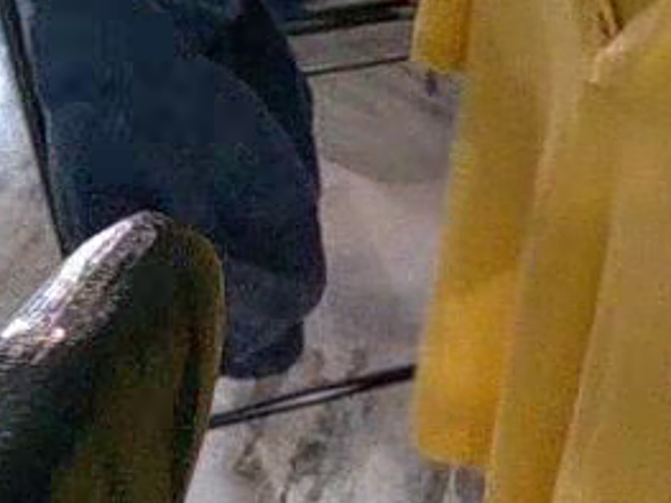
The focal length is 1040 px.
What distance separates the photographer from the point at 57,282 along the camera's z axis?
86mm

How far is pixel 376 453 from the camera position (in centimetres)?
102.0

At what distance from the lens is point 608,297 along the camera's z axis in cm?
47.4

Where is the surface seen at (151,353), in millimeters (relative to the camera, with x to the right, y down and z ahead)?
(-14, 8, 82)

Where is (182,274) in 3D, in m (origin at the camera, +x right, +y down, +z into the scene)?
(-0.013, 0.002, 0.092)

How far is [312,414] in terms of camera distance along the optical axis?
1.064 meters

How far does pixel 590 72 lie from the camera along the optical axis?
0.419 meters

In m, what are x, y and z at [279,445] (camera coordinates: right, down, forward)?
(-0.054, 0.192, 1.038)

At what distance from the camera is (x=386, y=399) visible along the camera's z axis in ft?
3.506

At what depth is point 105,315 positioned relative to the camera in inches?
3.13

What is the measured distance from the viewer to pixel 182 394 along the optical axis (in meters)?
0.090

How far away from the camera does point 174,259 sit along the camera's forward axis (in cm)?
9.2
